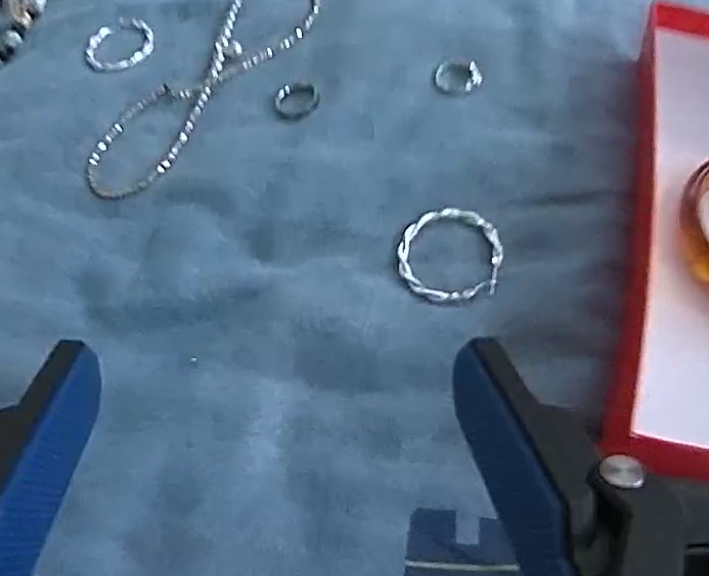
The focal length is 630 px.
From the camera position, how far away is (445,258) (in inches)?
9.22

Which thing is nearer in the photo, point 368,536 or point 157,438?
point 368,536

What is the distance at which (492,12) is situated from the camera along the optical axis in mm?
293

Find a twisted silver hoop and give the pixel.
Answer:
(448, 258)

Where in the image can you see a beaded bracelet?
(8, 26)

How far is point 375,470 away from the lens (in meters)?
0.203

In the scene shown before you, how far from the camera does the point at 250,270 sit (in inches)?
9.53

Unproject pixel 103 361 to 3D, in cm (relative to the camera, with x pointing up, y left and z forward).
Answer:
(-3.1, 9.6, 23.0)

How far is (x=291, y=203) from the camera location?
10.02 inches

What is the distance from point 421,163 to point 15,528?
214mm

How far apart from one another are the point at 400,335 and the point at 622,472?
0.144 m

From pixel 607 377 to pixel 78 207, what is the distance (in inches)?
9.19

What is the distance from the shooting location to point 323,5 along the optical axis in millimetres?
311

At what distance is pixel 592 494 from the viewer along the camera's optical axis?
0.260 feet

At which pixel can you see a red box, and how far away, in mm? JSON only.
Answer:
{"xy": [643, 230], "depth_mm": 209}

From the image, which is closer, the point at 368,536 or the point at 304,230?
the point at 368,536

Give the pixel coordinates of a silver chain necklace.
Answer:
(195, 98)

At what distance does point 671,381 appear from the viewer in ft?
0.681

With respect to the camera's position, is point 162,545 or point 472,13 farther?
point 472,13

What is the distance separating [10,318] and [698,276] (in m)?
0.283

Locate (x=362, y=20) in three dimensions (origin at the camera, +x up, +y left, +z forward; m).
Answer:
(0.136, -0.006, 0.302)
